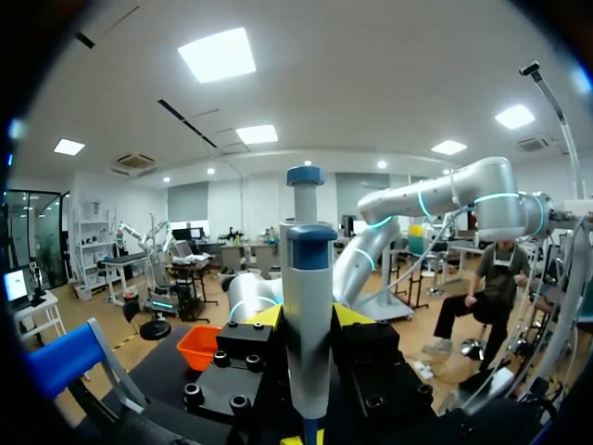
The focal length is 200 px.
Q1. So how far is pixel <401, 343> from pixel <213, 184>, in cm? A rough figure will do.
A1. I get 563 cm.

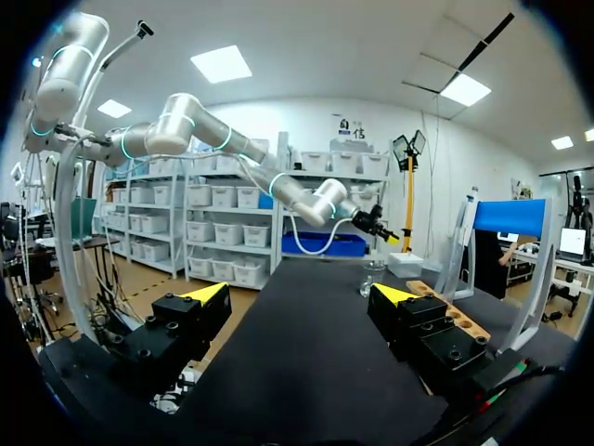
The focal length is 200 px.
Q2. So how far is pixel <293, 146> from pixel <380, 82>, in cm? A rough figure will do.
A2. I get 147 cm.

